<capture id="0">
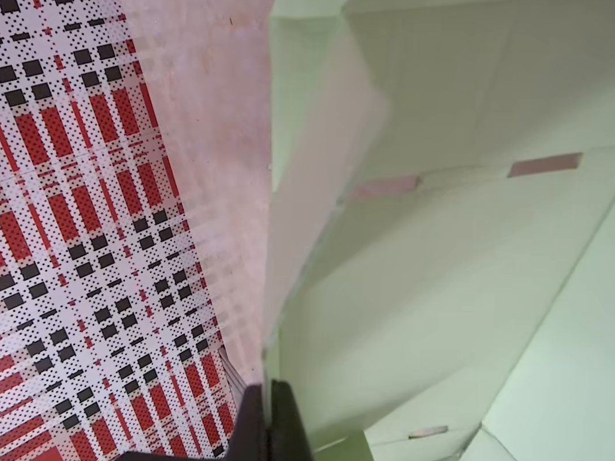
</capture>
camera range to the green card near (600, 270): 14.3cm
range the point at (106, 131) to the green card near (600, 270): 59.8cm
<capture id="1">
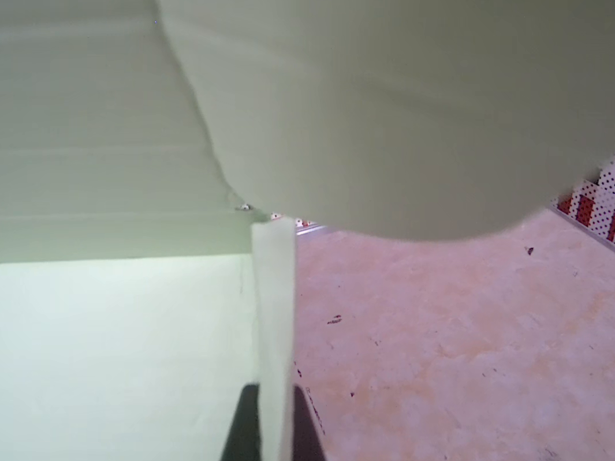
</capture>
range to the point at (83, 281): 12.6cm
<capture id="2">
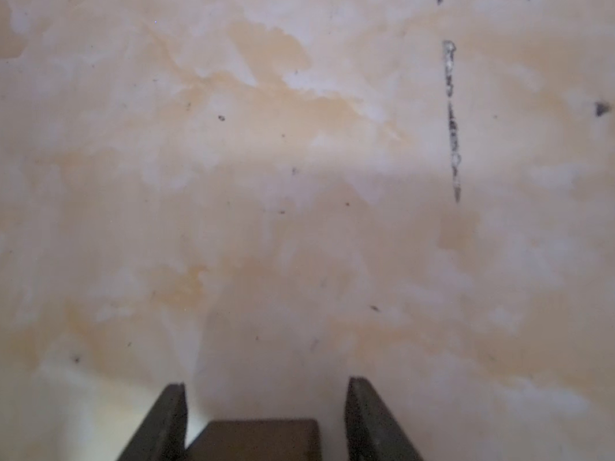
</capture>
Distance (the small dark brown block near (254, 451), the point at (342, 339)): 3.3cm
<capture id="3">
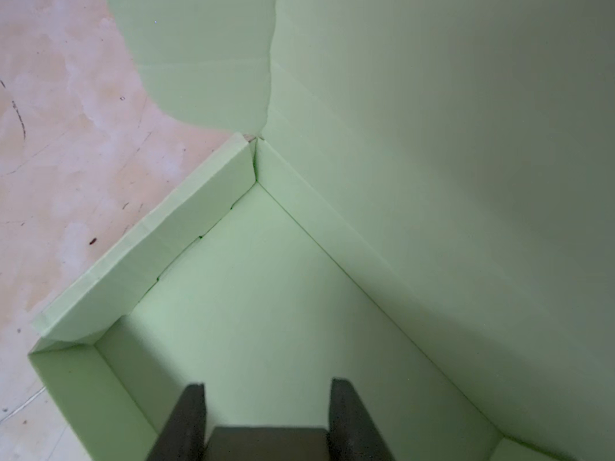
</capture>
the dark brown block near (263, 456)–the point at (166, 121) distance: 16.0cm
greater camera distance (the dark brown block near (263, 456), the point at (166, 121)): the point at (166, 121)
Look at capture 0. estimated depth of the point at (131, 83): 55.9cm
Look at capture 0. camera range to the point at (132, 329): 65.2cm
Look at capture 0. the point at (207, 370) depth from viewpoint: 75.6cm
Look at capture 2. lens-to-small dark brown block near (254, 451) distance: 9.0cm
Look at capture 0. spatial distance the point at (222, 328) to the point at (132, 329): 15.5cm
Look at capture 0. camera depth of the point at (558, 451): 18.1cm
